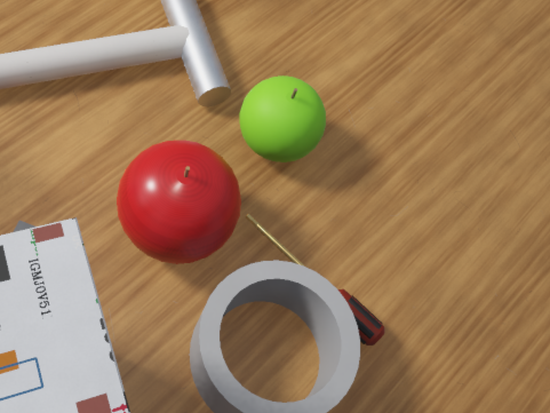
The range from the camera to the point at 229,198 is 452 millimeters.
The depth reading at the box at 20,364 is 259 millimeters.
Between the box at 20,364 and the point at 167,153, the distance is 210 millimeters.
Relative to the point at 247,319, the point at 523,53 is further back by 162 millimeters.
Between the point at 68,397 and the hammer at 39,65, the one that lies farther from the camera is the hammer at 39,65.
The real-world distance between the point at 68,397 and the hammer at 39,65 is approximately 317 millimeters.
